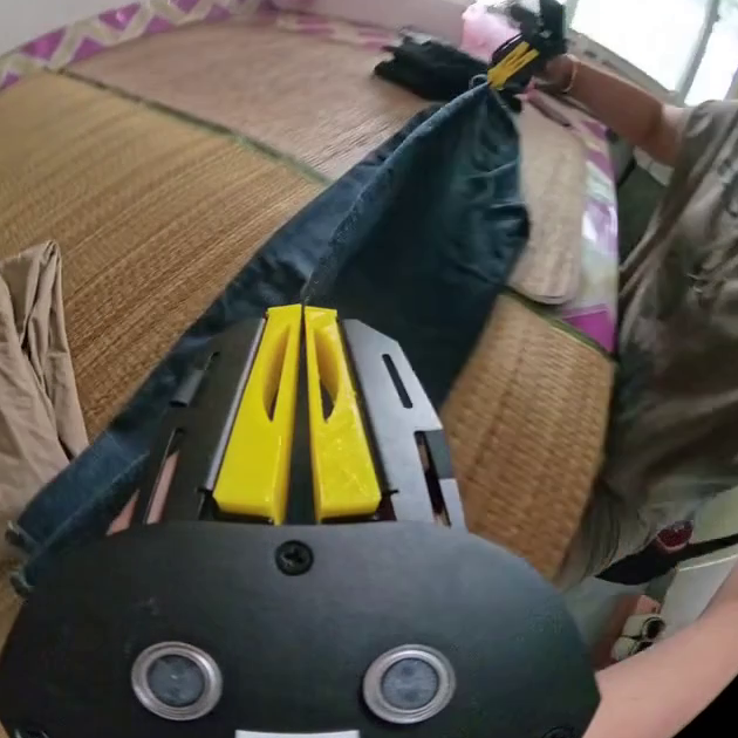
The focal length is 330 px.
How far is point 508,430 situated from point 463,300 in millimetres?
186

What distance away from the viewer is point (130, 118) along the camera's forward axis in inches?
19.03

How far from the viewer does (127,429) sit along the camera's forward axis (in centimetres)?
27.5

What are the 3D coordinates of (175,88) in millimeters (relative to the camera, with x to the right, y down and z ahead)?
(-511, -761, 576)

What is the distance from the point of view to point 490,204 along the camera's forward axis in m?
0.567

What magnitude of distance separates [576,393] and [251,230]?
545 mm

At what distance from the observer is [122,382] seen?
1.005ft

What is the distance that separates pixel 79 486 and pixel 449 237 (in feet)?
1.930

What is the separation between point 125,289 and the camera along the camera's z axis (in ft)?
1.128

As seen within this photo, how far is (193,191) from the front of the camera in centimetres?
43.6

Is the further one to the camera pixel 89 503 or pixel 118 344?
pixel 118 344

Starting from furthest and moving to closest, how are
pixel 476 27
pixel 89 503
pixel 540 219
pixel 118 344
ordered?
pixel 476 27
pixel 540 219
pixel 118 344
pixel 89 503

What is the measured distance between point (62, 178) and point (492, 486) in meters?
0.880

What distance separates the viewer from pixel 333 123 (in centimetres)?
61.0

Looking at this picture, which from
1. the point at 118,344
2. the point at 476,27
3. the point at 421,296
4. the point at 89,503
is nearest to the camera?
the point at 89,503

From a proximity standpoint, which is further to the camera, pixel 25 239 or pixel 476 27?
pixel 476 27

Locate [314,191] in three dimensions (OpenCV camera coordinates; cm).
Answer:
(-8.5, -29.5, 49.4)

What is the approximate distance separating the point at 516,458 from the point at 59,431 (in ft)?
1.743

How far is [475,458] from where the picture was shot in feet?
1.262

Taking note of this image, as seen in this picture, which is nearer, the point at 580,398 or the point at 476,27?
the point at 580,398

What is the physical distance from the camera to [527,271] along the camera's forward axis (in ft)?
1.764

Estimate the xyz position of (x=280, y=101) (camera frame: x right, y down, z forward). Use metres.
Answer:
(-0.197, -0.659, 0.620)

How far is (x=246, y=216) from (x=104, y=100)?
2.405 ft
